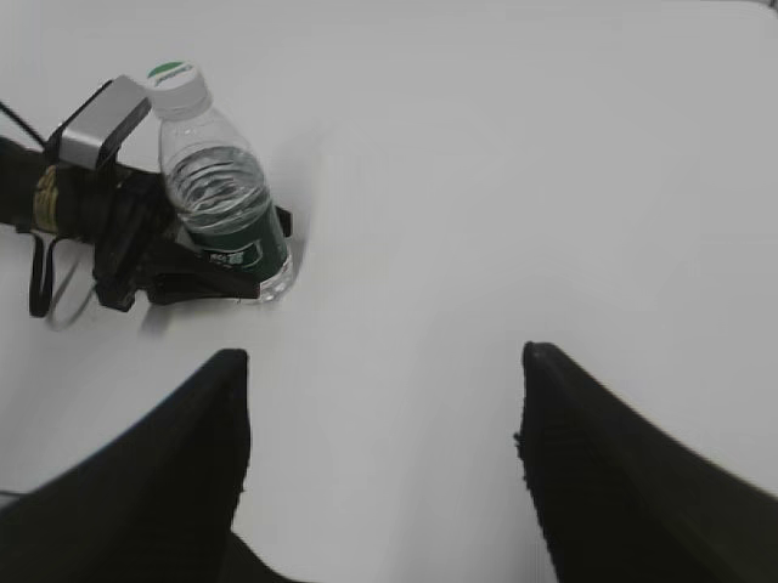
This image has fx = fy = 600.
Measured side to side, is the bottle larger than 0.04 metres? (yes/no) yes
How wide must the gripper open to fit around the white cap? 0.031 metres
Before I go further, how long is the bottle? I make the bottle about 0.167 metres.
